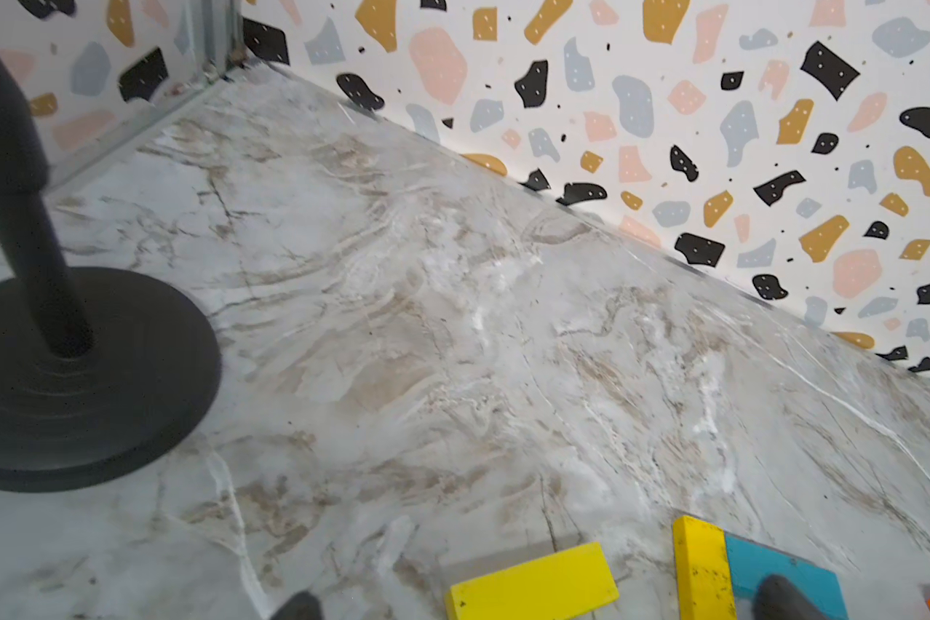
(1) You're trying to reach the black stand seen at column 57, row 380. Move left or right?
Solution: Left, no doubt.
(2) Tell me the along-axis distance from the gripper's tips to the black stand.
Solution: The black stand is 124 mm ahead.
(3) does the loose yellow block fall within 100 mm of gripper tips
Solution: No.
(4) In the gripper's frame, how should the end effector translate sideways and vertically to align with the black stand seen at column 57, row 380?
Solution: It's 206 mm left and 28 mm down in the gripper's frame.
